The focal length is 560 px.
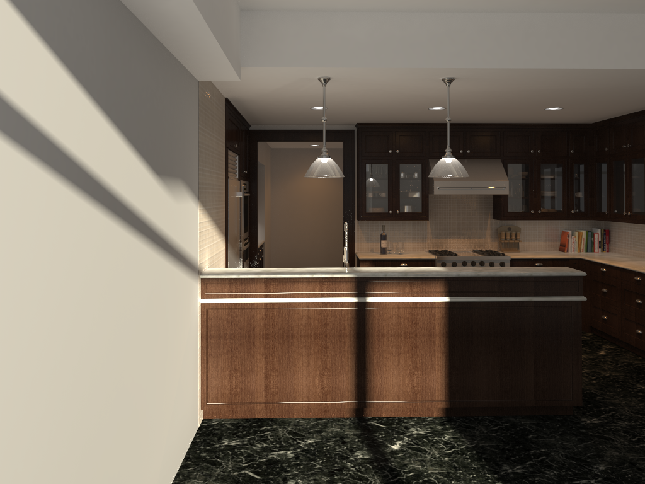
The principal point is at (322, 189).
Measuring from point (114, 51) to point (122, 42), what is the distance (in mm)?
112

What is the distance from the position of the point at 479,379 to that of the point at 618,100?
316 centimetres

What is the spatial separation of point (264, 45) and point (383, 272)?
187 centimetres

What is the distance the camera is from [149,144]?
9.11ft

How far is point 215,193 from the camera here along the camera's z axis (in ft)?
15.4

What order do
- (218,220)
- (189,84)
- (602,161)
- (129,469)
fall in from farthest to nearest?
(602,161) → (218,220) → (189,84) → (129,469)

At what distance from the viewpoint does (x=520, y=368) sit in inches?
163

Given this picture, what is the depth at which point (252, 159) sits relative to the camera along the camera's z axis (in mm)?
7392

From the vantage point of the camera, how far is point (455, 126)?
7.16 meters

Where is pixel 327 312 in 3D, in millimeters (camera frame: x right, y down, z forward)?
(35, 906, 4104)

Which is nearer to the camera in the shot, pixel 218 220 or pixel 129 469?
pixel 129 469

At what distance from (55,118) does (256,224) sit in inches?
224

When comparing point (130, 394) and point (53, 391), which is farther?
point (130, 394)

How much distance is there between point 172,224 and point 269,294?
112 cm

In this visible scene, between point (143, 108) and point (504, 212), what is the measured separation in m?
5.55

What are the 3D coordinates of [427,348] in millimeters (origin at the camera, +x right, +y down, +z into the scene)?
(776, 1179, 4117)

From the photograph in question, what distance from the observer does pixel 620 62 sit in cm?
409

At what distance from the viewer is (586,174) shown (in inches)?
283

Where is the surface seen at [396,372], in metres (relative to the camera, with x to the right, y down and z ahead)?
(0.55, 1.35, 4.11)

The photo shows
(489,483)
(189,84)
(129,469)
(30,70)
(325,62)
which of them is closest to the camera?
(30,70)

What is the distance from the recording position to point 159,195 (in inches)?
116

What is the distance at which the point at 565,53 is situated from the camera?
4078 millimetres

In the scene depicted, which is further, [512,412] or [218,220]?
[218,220]
